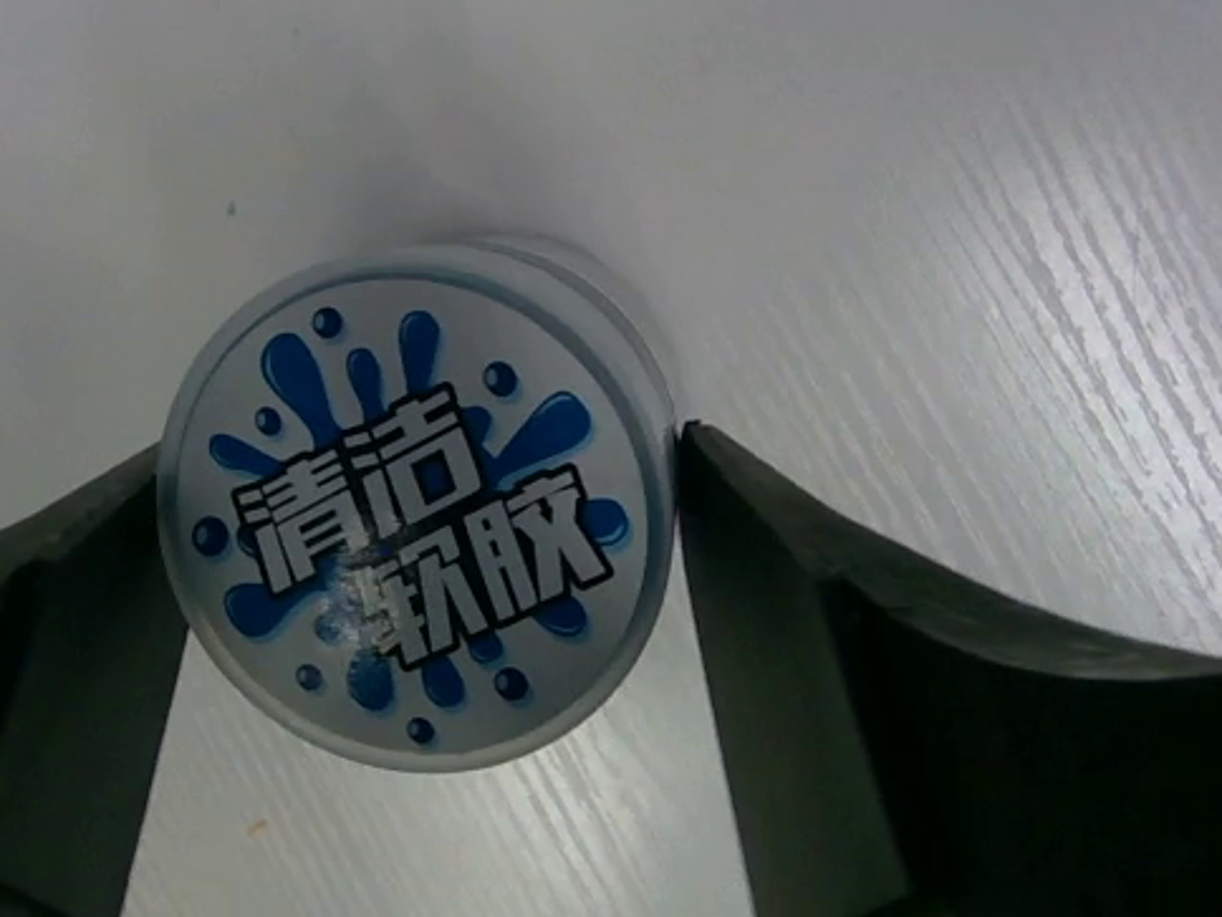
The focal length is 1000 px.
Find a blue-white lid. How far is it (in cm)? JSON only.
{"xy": [417, 491], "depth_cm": 11.9}
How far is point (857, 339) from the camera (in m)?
0.169
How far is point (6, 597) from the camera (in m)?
0.086
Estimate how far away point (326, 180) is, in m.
0.185
